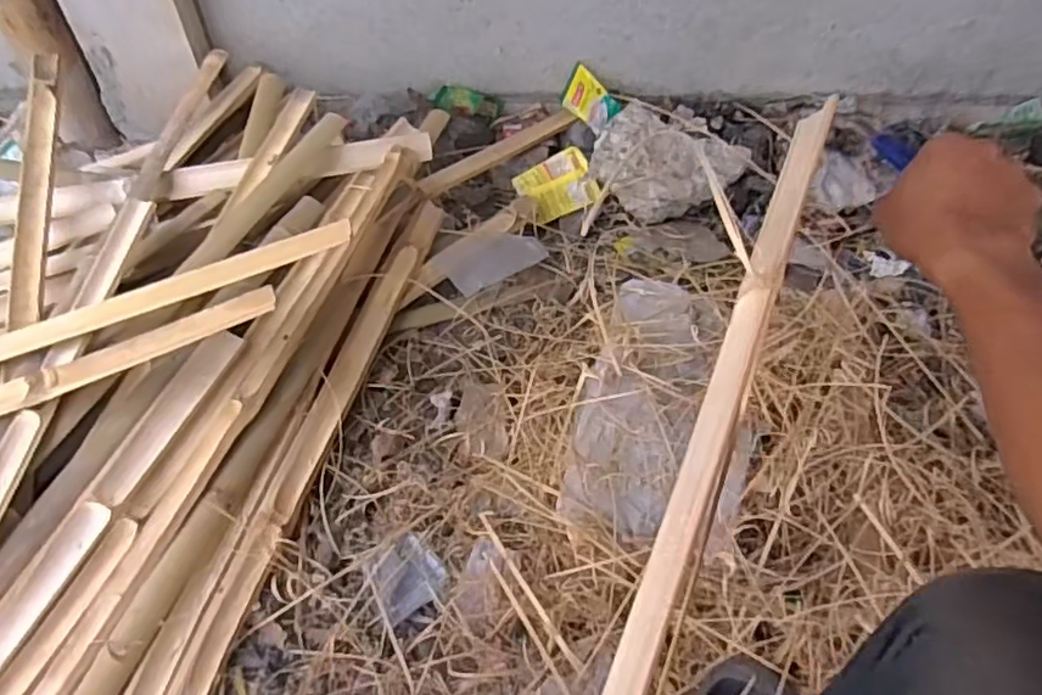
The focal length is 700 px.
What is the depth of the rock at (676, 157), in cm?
111.3
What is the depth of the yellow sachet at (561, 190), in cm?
113.2
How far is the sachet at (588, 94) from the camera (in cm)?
117.7
